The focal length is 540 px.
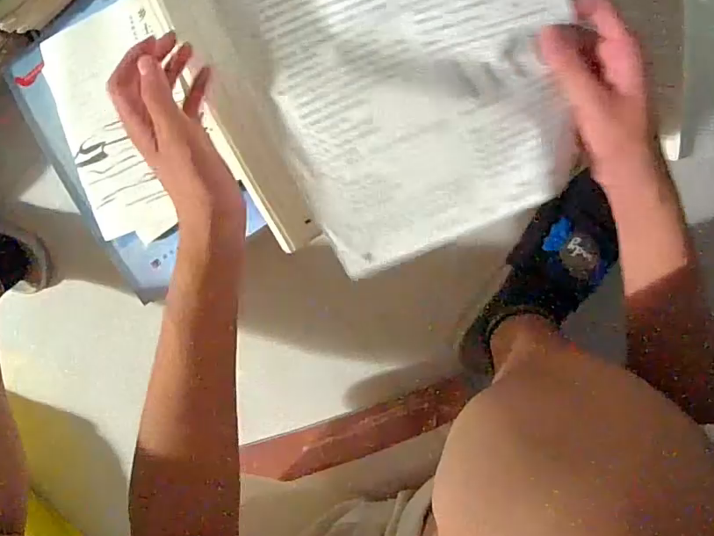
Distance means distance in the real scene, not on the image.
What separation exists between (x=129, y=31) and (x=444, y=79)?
312 millimetres

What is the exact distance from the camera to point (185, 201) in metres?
0.356

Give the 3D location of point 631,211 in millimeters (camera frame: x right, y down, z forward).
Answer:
(196, -35, 350)

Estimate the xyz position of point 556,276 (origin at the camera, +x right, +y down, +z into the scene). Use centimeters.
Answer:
(19.7, 1.3, 51.2)

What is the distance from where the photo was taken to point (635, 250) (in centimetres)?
36.6

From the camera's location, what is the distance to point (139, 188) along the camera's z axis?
0.493 metres

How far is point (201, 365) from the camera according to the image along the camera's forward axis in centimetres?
37.7

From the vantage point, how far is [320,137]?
0.333 metres

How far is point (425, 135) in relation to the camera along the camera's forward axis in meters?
0.330

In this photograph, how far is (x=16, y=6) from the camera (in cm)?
36.8

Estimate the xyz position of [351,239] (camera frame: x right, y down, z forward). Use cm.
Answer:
(-0.4, -1.9, 36.5)

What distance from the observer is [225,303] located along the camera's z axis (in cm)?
39.1

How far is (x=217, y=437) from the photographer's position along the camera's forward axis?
1.265 ft
